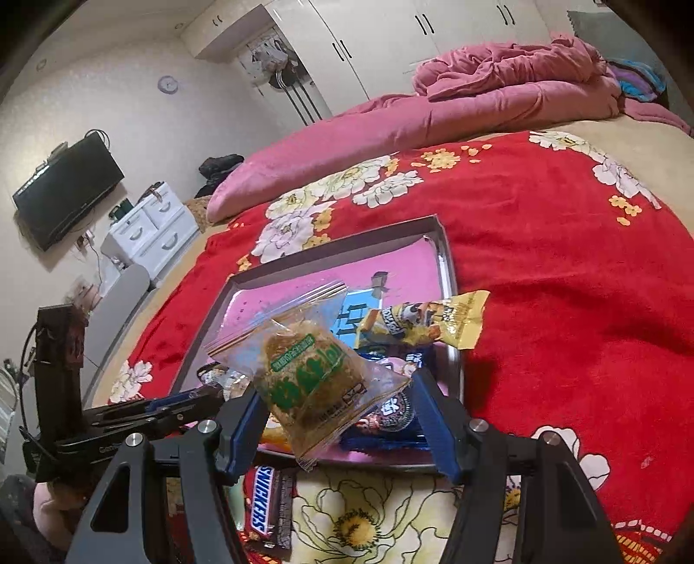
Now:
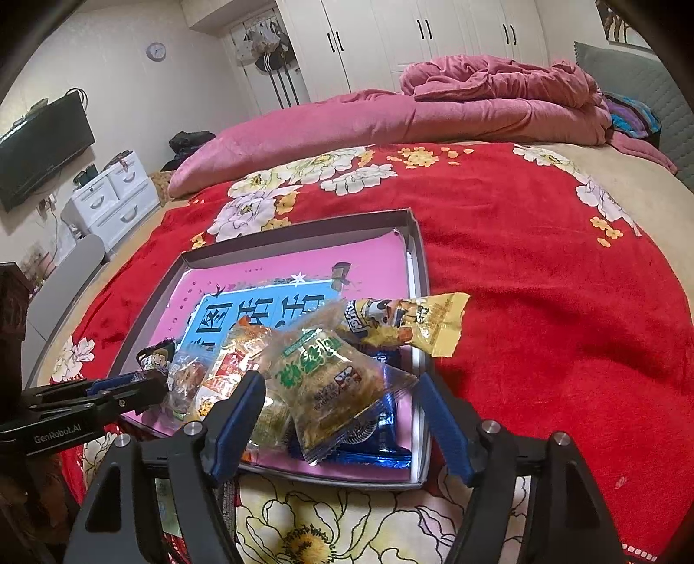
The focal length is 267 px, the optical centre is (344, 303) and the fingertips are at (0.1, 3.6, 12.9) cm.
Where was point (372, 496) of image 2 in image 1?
[414, 479]
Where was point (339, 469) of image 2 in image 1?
[384, 456]
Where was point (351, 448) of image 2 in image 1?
[394, 435]
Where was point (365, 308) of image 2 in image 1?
[400, 312]
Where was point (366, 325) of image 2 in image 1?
[403, 327]
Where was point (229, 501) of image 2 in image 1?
[286, 493]
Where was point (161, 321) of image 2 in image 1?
[217, 340]
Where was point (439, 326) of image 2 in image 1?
[463, 322]
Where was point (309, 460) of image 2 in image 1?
[356, 450]
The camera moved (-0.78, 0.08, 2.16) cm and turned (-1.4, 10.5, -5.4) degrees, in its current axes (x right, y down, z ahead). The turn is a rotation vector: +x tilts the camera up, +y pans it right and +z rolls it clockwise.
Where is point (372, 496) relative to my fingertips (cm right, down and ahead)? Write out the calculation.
Same point in image 1: (414, 479)
Lens distortion: too large to triangulate
Estimated depth ≈ 11.7 cm
Right of the camera ≈ 1.5 cm
Down from the camera ≈ 10.4 cm
From the fingertips = (right, down, depth) − fingertips = (1.5, 10.4, 11.7) − (0.1, 3.6, 12.9) = (1.4, 6.8, -1.2) cm
Would closing now pinch that exact spot? no
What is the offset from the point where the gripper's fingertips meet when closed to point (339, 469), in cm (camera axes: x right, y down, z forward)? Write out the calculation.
Same point in image 1: (384, 456)
Lens distortion: too large to triangulate
Estimated depth ≈ 12.5 cm
Right of the camera ≈ -0.3 cm
Down from the camera ≈ 9.0 cm
From the fingertips = (right, down, depth) − fingertips = (-0.3, 9.0, 12.5) − (0.1, 3.6, 12.9) = (-0.4, 5.4, -0.4) cm
Would closing now pinch that exact spot? no
